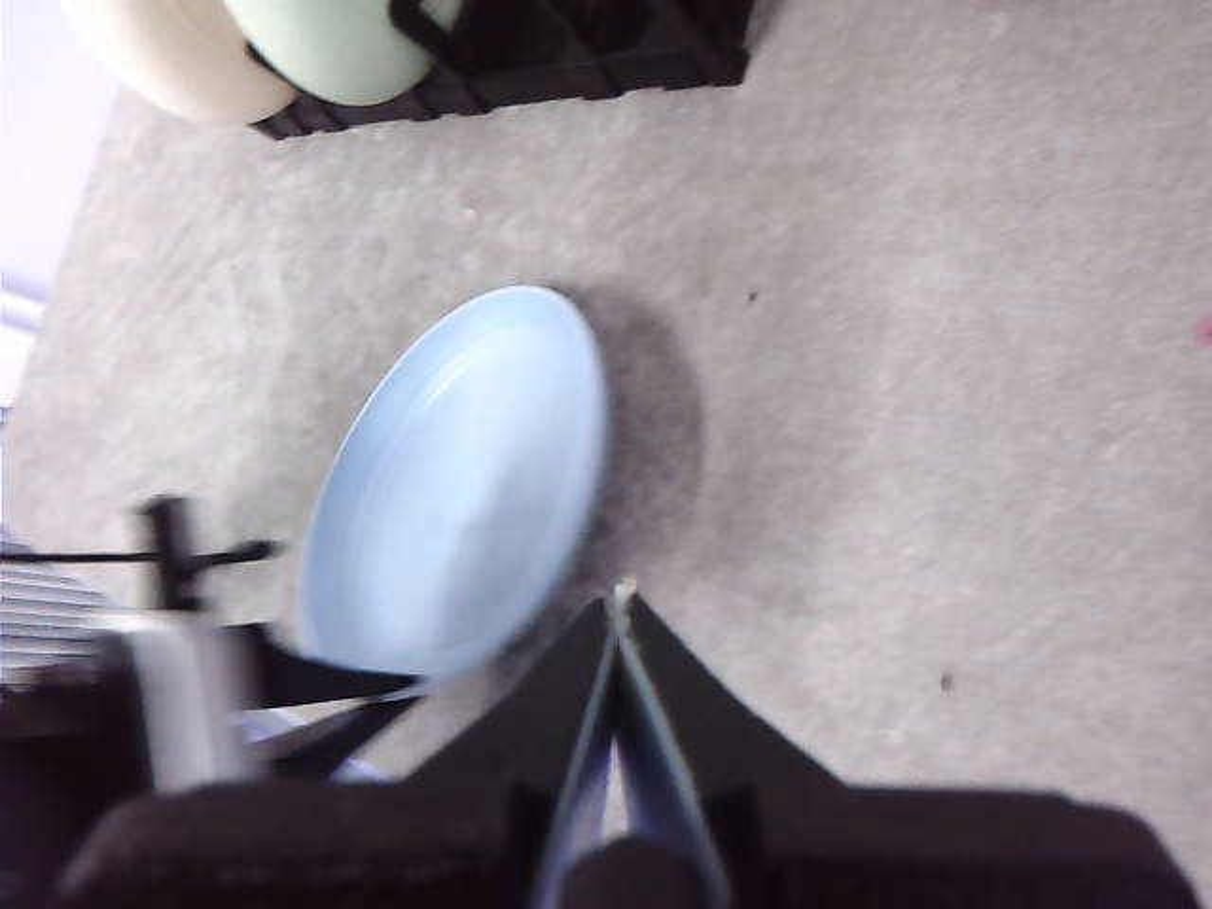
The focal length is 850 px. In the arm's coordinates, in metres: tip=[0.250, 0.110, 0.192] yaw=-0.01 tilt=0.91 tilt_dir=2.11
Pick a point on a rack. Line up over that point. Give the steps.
Rack: at (567, 48)
Going straight down, the gripper lands at: (937, 706)
Offset right in the image ≈ -0.125 m
Offset up in the image ≈ 0.308 m
Image right, in the arm's axes = (cos(yaw), sin(yaw)) = (cos(-0.01), sin(-0.01)) = (1.000, -0.010)
Image up, in the arm's axes = (-sin(yaw), cos(yaw)) = (0.010, 1.000)
Move = offset right × image right + offset up × image up = -0.125 × (1.000, -0.010) + 0.308 × (0.010, 1.000) = (-0.122, 0.309) m
Goal = tip + move = (0.250, 0.110) + (-0.122, 0.309) = (0.128, 0.419) m
Distance to move = √((-0.122)² + 0.309²) = 0.332 m
Lined up already (within 0.02 m)? 0.332 ≥ 0.02, so no
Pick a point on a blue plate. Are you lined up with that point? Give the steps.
Blue plate: at (464, 474)
Going straight down, the gripper lands at: (937, 706)
Offset right in the image ≈ -0.219 m
Offset up in the image ≈ 0.121 m
Image right, in the arm's axes = (cos(yaw), sin(yaw)) = (cos(-0.01), sin(-0.01)) = (1.000, -0.010)
Image up, in the arm's axes = (-sin(yaw), cos(yaw)) = (0.010, 1.000)
Move = offset right × image right + offset up × image up = -0.219 × (1.000, -0.010) + 0.121 × (0.010, 1.000) = (-0.218, 0.123) m
Goal = tip + move = (0.250, 0.110) + (-0.218, 0.123) = (0.032, 0.233) m
Distance to move = √((-0.218)² + 0.123²) = 0.250 m
Lined up (within 0.02 m)? 0.250 ≥ 0.02, so no
